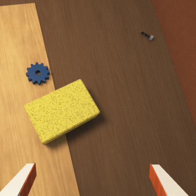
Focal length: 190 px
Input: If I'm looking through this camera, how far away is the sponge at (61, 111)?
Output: 11.9 inches
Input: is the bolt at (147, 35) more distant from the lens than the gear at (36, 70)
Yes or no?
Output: yes
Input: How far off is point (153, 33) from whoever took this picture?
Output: 17.3 inches
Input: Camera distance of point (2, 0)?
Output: 15.3 inches
